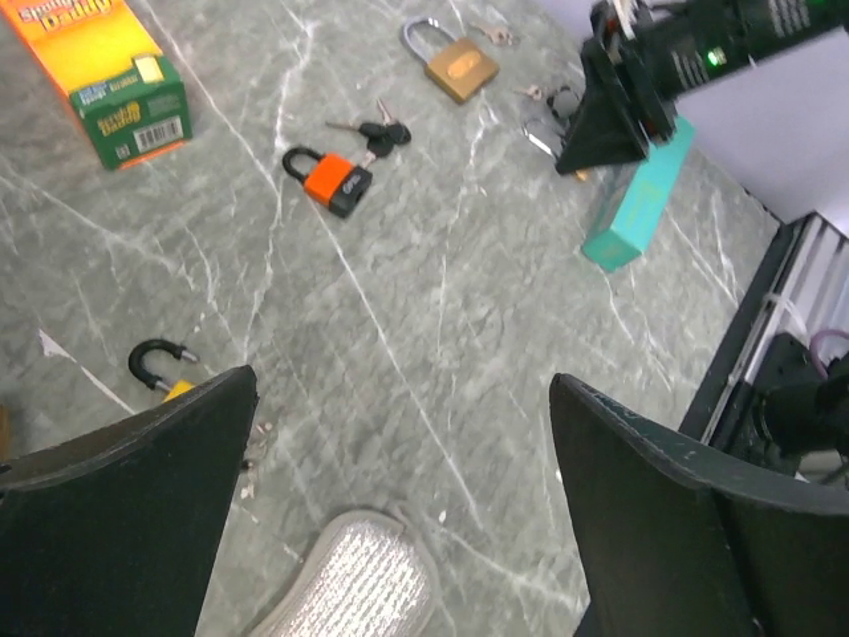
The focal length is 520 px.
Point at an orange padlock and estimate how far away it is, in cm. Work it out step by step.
Pixel: (337, 185)
Endpoints: (288, 150), (360, 198)
Span in pixels = √((360 − 288)² + (198 − 150)²) = 87 px
Real span ≈ 7.6 cm
Distance from the camera = focal length × real span ÷ span in pixels = 520 × 7.6 ÷ 87 = 45.4 cm
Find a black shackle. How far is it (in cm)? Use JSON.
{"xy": [151, 381], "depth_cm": 34.5}
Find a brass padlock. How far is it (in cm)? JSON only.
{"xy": [460, 67], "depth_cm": 51.2}
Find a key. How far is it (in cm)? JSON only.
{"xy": [399, 133], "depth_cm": 47.6}
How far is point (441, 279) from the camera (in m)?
0.448
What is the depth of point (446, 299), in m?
0.444
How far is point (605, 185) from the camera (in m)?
0.542
